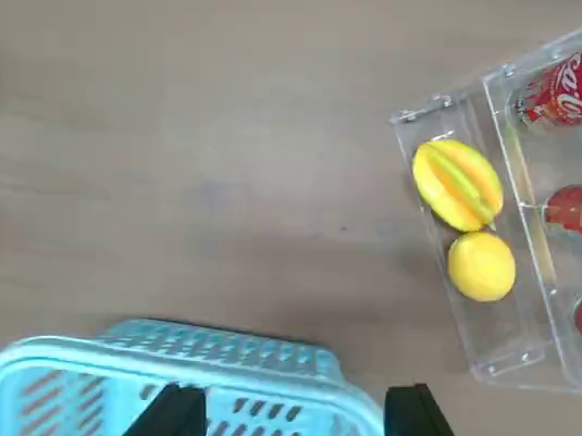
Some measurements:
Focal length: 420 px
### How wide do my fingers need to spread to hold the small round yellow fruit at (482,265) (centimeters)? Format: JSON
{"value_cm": 6.8}

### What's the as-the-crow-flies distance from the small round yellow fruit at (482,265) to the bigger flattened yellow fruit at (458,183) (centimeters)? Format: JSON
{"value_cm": 8.5}

